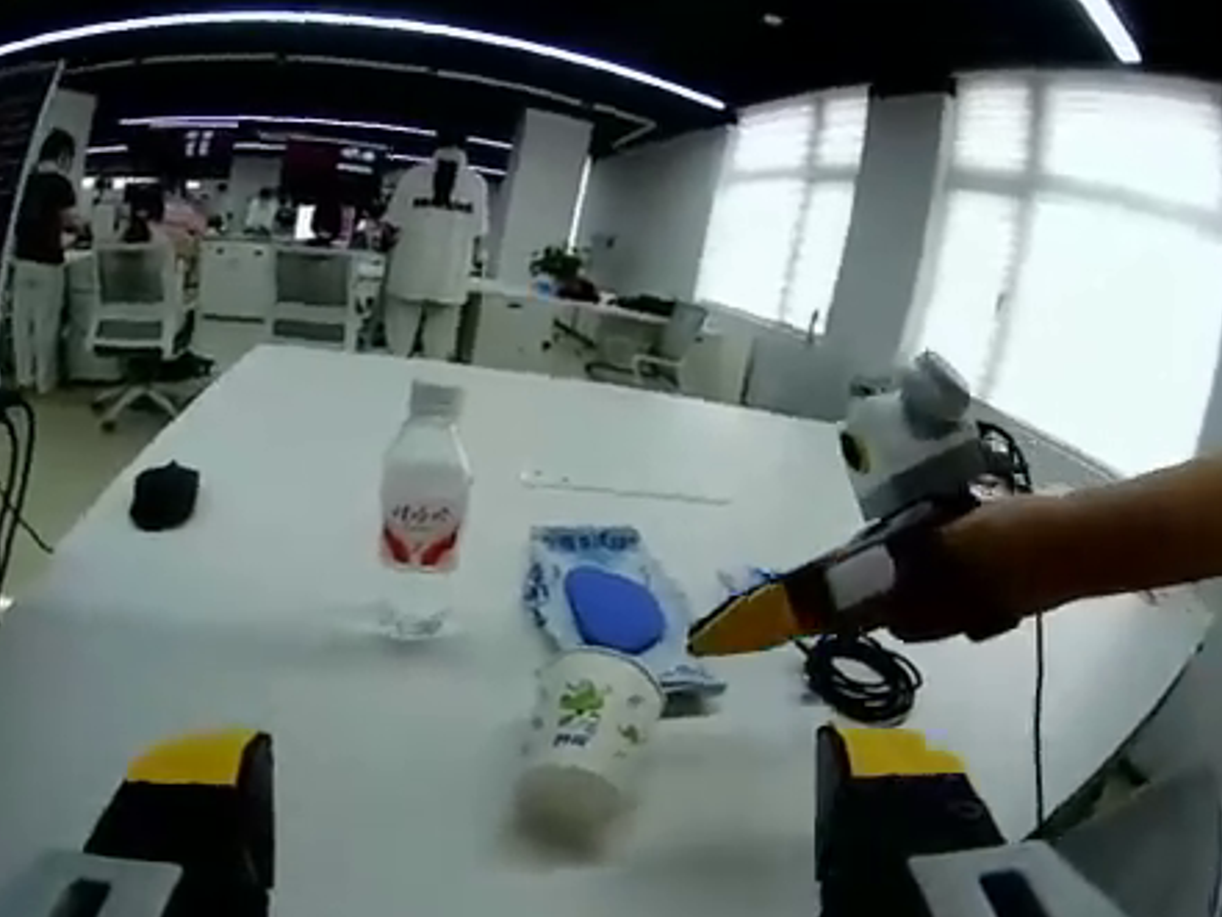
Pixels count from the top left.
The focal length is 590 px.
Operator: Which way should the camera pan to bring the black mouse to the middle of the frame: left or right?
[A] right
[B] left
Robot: [B] left
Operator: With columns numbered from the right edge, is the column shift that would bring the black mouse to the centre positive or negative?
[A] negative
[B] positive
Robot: [A] negative
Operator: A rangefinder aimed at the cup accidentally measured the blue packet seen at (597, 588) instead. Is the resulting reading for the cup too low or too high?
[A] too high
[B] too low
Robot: [A] too high
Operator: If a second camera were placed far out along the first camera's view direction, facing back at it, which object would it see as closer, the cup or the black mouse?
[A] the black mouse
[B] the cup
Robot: [A] the black mouse
